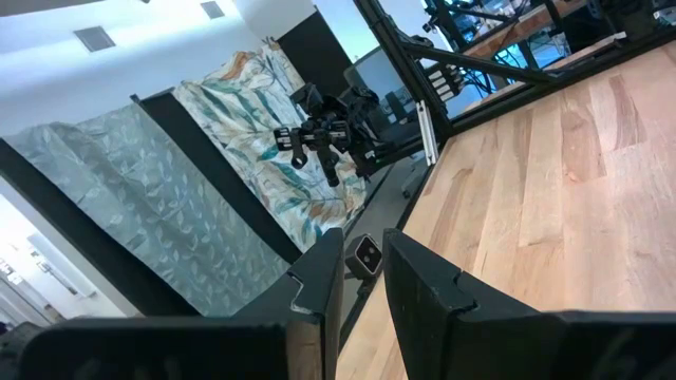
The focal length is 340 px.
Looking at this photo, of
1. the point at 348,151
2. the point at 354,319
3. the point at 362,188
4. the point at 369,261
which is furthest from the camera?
the point at 362,188

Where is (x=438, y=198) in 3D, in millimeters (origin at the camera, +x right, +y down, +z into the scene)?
(166, 16, 562)

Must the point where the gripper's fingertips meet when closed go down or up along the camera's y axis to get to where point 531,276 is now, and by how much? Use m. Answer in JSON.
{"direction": "down", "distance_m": 0.063}

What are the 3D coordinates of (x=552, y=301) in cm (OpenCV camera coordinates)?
(18.0, 9.4, 28.5)

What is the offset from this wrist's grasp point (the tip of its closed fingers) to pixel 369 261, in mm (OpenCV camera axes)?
(34, 82, 369)

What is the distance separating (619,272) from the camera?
0.27m

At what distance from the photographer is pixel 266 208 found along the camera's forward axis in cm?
268.5

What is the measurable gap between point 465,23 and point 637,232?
209.6 centimetres

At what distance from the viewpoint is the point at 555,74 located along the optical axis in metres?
0.64

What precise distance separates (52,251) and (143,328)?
7.608 feet

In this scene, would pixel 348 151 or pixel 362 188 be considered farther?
pixel 362 188

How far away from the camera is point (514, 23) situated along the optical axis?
1.46 m

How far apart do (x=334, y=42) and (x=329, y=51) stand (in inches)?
3.64

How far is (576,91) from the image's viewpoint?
0.58 m

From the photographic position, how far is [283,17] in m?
3.66

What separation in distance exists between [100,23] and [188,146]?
1537 millimetres

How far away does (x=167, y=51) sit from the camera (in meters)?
3.19

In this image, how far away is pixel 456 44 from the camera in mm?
2104

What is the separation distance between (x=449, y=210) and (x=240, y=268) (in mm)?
1959

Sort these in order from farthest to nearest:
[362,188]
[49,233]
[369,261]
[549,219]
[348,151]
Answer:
[362,188]
[49,233]
[348,151]
[369,261]
[549,219]

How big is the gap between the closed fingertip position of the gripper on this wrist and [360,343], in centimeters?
32.0

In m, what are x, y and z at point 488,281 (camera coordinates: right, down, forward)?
(0.154, 0.094, 0.348)

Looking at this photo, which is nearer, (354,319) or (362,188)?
(354,319)

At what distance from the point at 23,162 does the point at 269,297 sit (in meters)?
2.21

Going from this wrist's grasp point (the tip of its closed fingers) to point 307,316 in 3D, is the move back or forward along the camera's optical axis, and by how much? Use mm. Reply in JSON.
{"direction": "back", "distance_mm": 51}

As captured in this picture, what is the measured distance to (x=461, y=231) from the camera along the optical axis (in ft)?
1.48

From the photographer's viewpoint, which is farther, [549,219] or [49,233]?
[49,233]
